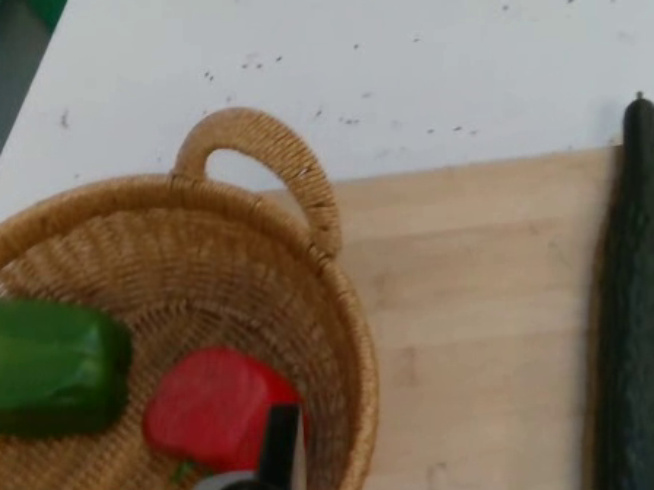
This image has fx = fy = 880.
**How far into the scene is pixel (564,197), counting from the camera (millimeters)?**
537 mm

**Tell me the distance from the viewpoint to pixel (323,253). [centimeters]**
44.9 cm

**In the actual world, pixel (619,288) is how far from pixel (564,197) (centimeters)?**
9.1 cm

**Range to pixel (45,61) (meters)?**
0.680 m

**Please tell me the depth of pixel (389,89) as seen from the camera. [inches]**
24.4 in

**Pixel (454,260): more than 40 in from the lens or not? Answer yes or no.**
No

